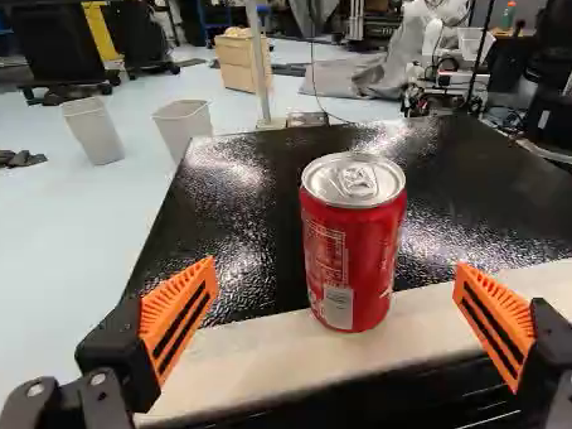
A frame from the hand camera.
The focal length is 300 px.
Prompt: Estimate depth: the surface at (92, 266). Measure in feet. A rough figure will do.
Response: 5

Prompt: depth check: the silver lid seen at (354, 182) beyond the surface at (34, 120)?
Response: Nope

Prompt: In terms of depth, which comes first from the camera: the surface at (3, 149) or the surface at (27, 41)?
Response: surface at (3, 149)

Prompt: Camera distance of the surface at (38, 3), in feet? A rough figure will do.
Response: 10

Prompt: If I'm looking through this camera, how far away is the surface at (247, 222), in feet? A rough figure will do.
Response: 1

